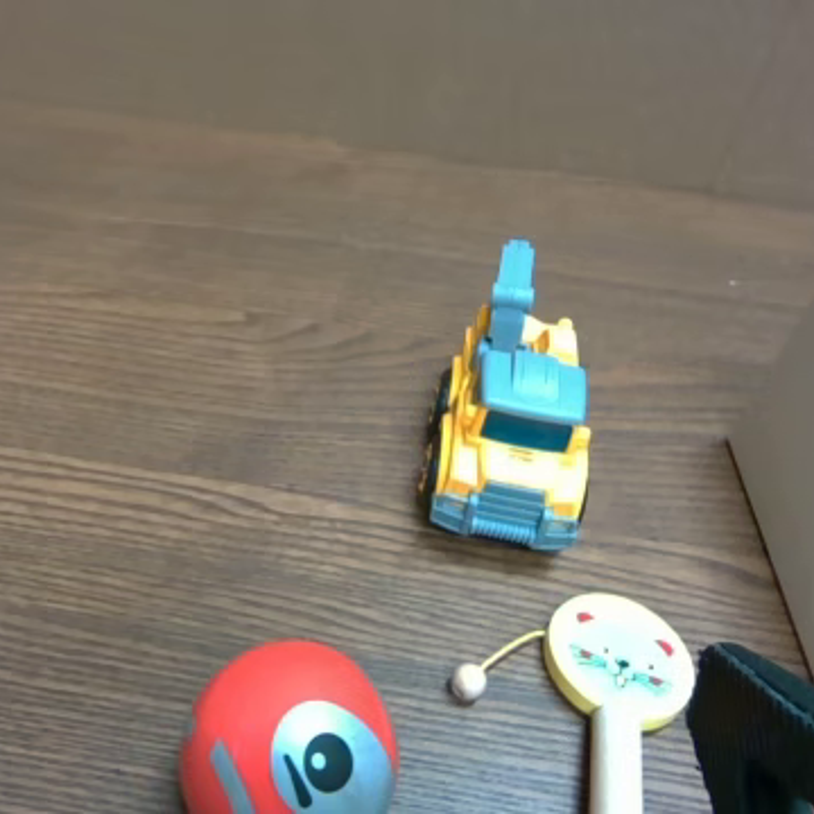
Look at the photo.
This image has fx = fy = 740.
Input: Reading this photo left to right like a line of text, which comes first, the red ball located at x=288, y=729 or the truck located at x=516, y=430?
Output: the red ball
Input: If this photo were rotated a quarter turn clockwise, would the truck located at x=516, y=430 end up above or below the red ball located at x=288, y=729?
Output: below
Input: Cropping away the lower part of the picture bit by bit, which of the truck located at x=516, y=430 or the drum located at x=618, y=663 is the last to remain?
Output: the truck
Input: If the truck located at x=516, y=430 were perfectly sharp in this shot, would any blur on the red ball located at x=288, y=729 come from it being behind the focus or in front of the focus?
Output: in front of the focus
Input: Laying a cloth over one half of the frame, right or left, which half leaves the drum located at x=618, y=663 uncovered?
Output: left
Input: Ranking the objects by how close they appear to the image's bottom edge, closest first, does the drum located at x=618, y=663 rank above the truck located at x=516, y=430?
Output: yes
